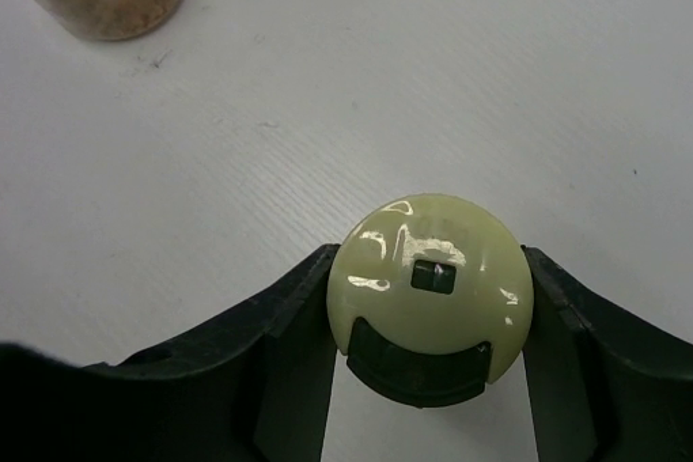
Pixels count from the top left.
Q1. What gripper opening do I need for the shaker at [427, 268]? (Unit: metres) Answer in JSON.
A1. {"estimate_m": 0.047}

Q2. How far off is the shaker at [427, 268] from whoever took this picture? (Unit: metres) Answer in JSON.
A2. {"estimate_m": 0.119}

